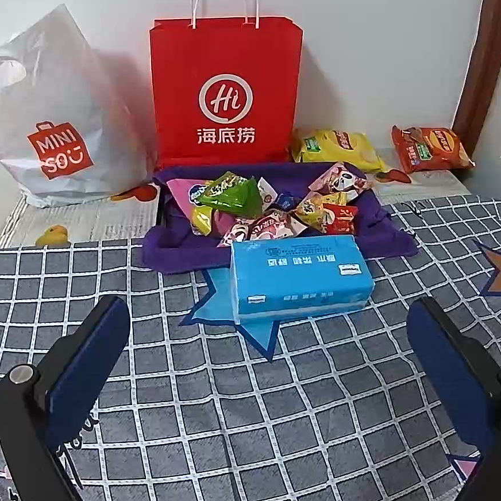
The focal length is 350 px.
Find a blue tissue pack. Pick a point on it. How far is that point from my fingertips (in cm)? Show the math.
Where the fingertips would meet: pixel (266, 292), depth ≈ 13.1 cm
Blue tissue pack: pixel (292, 277), depth ≈ 37.7 cm
Ahead = object depth - fingertip depth = 37.7 - 13.1 = 24.6 cm
Right of the fingertips ≈ 2.7 cm
Down from the fingertips ≈ 4.9 cm
Total distance = sqrt(ahead^2 + right^2 + down^2) = sqrt(24.6^2 + 2.7^2 + 4.9^2) = 25.2 cm
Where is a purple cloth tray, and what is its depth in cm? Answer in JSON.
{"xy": [174, 249], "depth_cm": 42.5}
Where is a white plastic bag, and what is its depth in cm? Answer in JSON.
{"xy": [59, 127], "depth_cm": 45.1}
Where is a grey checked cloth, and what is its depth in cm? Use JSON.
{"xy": [330, 443], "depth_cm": 27.4}
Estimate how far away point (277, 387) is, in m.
0.325
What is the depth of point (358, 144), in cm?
68.8
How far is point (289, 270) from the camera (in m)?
0.385
